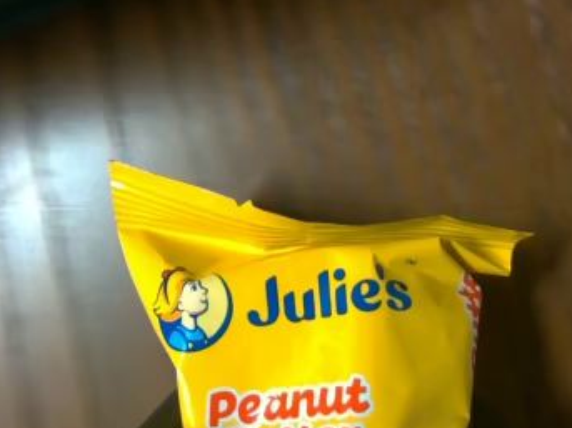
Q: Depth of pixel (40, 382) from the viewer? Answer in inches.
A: 4.6 in.
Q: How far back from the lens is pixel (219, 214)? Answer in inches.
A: 3.4 in from the camera.
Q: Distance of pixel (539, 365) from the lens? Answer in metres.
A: About 0.099 m.
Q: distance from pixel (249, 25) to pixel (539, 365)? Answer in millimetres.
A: Estimated: 87 mm.
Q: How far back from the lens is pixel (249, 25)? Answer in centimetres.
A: Somewhere near 10.9 cm.
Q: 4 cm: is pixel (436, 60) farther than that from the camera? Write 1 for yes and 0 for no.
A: 1
